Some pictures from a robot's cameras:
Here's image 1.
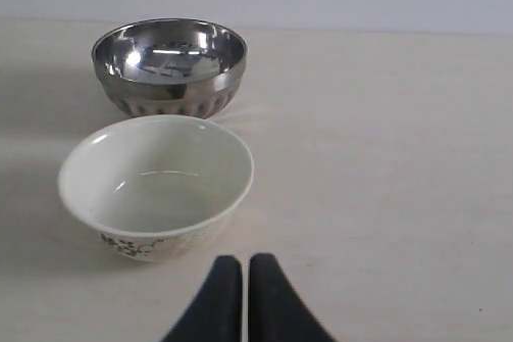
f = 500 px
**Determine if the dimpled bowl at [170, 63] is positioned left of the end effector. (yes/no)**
Yes

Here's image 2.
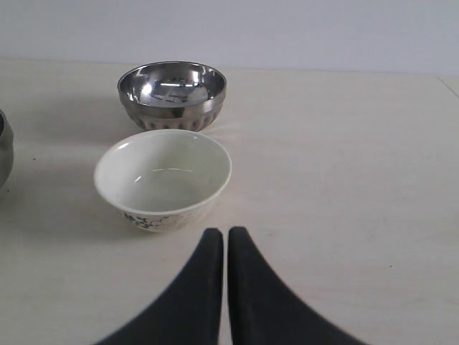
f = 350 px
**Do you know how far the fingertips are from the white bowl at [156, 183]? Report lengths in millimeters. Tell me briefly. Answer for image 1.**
The fingertips are 282 mm from the white bowl at [156, 183].

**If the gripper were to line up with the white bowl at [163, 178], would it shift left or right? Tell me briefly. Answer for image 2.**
Pretty sure it's left.

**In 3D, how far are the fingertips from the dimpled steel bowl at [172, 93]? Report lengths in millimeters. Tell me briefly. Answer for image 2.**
Roughly 398 mm.

